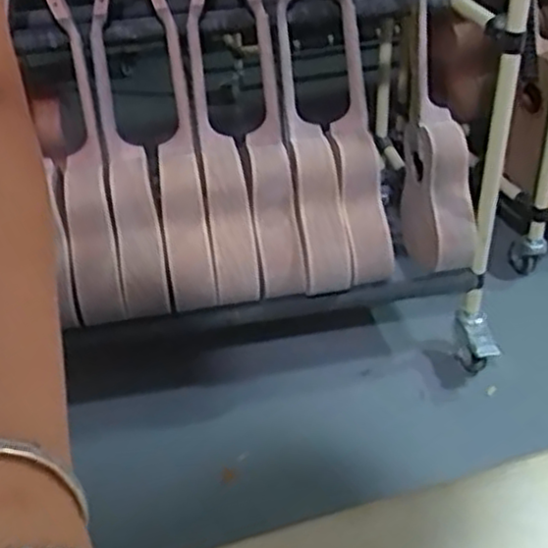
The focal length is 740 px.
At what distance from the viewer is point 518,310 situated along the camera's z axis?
1.621 metres

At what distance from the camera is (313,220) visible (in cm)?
120.6

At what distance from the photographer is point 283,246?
3.969ft

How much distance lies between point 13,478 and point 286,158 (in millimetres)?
1057

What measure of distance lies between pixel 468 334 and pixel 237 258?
0.460 meters

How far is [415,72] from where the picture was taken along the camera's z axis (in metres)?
1.274

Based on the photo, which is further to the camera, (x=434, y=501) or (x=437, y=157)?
(x=437, y=157)

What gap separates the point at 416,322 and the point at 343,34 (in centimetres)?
57.2

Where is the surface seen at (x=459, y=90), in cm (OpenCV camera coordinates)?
(43.5, -43.1, 173.2)

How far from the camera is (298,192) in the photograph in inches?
47.11

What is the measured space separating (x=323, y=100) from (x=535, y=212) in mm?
538

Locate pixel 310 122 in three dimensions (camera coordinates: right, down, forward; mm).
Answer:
(63, -258, 1250)

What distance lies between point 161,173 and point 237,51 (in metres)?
1.253

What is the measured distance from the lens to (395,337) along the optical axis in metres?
1.468

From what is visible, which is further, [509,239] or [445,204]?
[509,239]

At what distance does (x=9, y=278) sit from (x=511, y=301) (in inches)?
60.59

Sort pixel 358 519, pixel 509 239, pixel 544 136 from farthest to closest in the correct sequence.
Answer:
pixel 509 239 → pixel 544 136 → pixel 358 519

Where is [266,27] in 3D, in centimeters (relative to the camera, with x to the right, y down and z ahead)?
(-1.2, -39.9, 117.9)

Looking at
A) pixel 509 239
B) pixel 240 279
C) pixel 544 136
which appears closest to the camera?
pixel 240 279

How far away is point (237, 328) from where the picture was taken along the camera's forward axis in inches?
50.24

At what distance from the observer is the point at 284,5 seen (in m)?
1.168

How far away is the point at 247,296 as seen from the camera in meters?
1.206

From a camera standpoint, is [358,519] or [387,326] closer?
[358,519]
